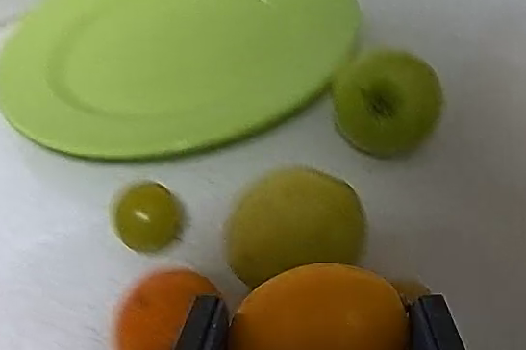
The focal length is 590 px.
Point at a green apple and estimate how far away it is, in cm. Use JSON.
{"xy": [387, 103], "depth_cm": 25.1}
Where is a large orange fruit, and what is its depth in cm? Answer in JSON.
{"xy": [319, 343], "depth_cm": 10.6}
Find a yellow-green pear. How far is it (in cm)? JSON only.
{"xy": [294, 221], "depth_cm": 19.4}
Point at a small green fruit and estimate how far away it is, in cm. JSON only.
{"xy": [146, 216], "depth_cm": 22.6}
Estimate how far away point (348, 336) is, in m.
0.107
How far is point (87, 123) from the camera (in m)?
0.280
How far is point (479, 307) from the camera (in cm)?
21.5
